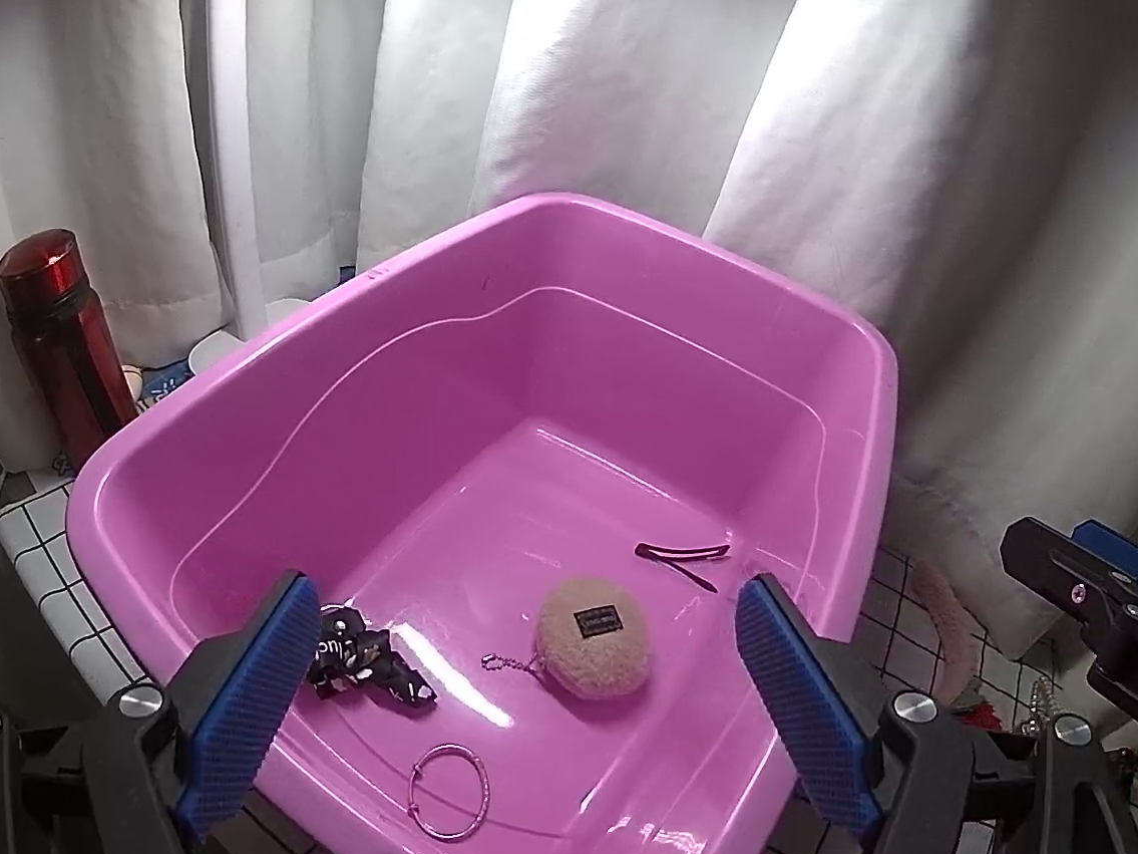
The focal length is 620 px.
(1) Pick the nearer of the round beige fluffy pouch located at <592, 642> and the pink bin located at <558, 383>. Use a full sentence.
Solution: Between the round beige fluffy pouch located at <592, 642> and the pink bin located at <558, 383>, the one more in the foreground is the round beige fluffy pouch.
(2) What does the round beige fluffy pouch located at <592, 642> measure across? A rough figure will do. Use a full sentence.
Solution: The round beige fluffy pouch located at <592, 642> has a width of 6 cm.
